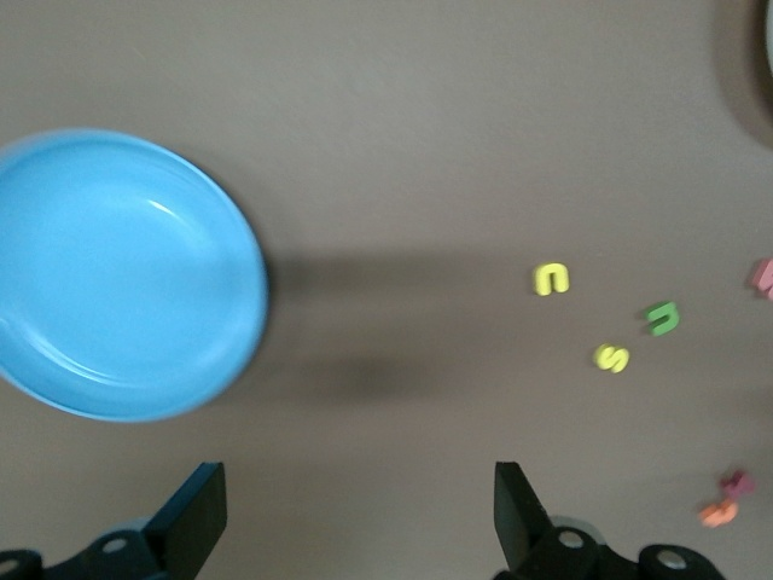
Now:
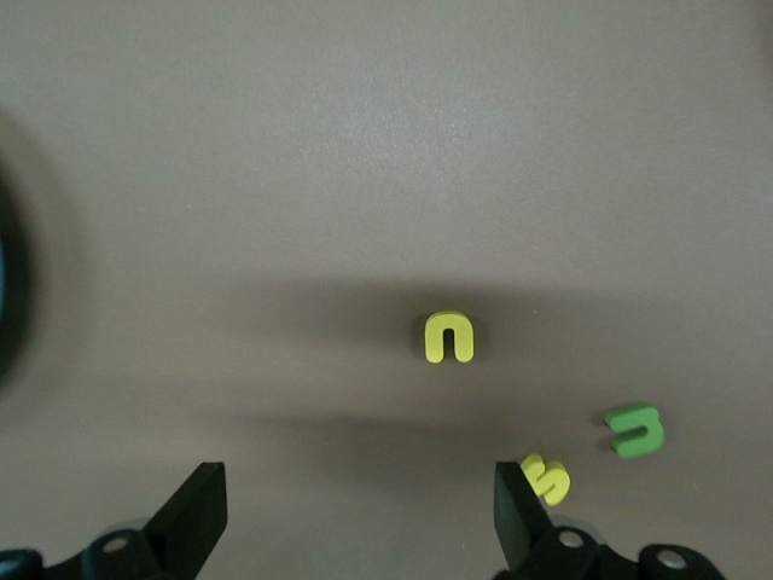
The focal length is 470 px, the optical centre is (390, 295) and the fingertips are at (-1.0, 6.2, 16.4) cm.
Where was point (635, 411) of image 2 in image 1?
[662, 306]
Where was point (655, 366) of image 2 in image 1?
[670, 277]
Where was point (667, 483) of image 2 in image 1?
[682, 347]
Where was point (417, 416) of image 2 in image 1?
[534, 332]
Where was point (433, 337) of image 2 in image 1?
[542, 279]
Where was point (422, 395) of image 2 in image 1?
[536, 318]
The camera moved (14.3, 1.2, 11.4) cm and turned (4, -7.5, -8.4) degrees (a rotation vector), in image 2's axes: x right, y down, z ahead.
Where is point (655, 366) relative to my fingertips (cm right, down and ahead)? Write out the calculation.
In image 1: (670, 277)
Lens distortion: small
With the camera's turn undone = (670, 277) rotated by (-4, 7.5, 8.4) degrees = (759, 360)
Shift in x = 759 - 655 = 104 px
Pixels from centre = 759 - 390 = 369 px
Depth = (focal length · move right - pixels from centre · move ahead) / shift = (470 · 14.3 - 369 · 11.4) / 104 = (6721 - 4206.6) / 104 = 2514.4 / 104 = 24.2 cm
Right of the camera = (x - centre x) · depth / focal length = (655 - 390) · 24.2 / 470 = 13.6 cm
Down from the camera = (y - centre y) · depth / focal length = (366 - 295) · 24.2 / 470 = 3.7 cm
Offset = (right, down, depth) - fingertips = (13.6, 3.7, 24.2) - (-1.0, 6.2, 16.4) = (14.6, -2.5, 7.8) cm
Between the fingers? no
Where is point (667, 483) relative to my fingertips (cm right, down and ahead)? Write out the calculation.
In image 1: (682, 347)
Lens distortion: small
With the camera's turn undone = (682, 347) rotated by (-4, 7.5, 8.4) degrees = (765, 439)
Shift in x = 765 - 667 = 98 px
Pixels from centre = 765 - 390 = 375 px
Depth = (focal length · move right - pixels from centre · move ahead) / shift = (470 · 14.3 - 375 · 11.4) / 98 = (6721 - 4275) / 98 = 2446 / 98 = 25.0 cm
Right of the camera ≈ 15.0 cm
Down from the camera ≈ 10.1 cm
Offset = (right, down, depth) - fingertips = (15.0, 10.1, 25.0) - (-1.0, 6.2, 16.4) = (16.0, 3.9, 8.6) cm
Between the fingers? no
